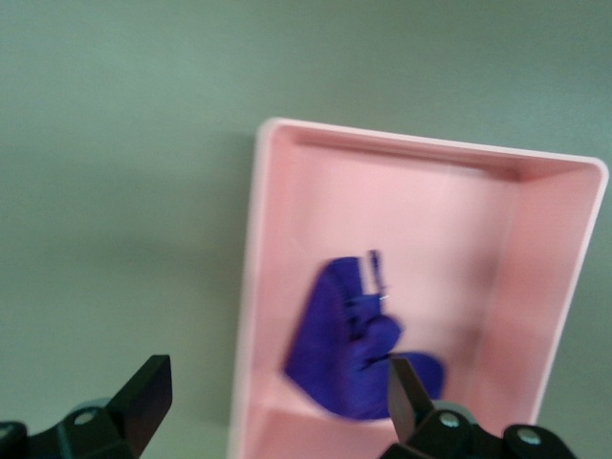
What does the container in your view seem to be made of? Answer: It seems to be made of smooth, rigid plastic.
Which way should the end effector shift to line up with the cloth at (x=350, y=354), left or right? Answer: right
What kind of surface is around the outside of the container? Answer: A plain, dull green surface
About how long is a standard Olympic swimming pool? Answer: An Olympic swimming pool is 50 metres long.
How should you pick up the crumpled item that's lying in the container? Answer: Pinch a raised fold gently between your fingers and lift it slowly, keeping clear of the container's walls.
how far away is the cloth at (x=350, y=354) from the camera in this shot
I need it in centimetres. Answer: 34.3 centimetres
